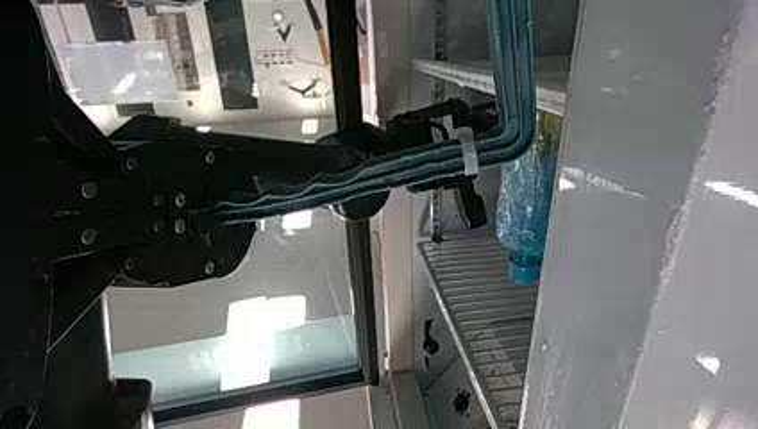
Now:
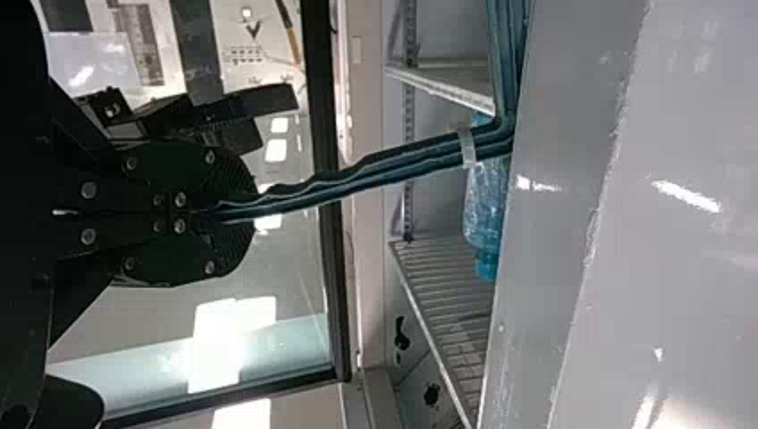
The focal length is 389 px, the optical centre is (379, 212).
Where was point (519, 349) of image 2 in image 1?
[569, 370]
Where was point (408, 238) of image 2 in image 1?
[437, 239]
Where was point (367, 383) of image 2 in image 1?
[395, 387]
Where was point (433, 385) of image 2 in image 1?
[463, 391]
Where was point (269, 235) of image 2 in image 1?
[296, 235]
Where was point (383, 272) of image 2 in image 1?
[411, 273]
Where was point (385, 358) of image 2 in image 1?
[413, 362]
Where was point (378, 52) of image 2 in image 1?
[405, 47]
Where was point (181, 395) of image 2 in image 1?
[212, 393]
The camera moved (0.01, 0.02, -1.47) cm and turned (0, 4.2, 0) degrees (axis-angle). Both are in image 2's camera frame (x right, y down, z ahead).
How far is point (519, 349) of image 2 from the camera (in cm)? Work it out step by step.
In image 1: (569, 370)
Lens distortion: small
Corrected for the turn = (569, 370) rotated by (0, -4.2, 0) degrees = (535, 365)
Disparity in x = 535 - 519 = 16 px
Pixels from centre = 535 - 379 = 156 px
Depth = (focal length * move right - pixels from centre * move ahead) / disparity = (389 * 0.01 - 156 * (-1.47)) / 16 = (3.89 - (-229.32)) / 16 = 233.21 / 16 = 14.6 cm
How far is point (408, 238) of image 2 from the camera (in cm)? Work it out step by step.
In image 1: (437, 239)
Lens distortion: small
Corrected for the turn = (437, 239) rotated by (0, -4.2, 0) degrees = (408, 239)
Disparity in y = 239 - 238 = 1 px, too small to triangulate
Estimated depth ~ 68.6 cm
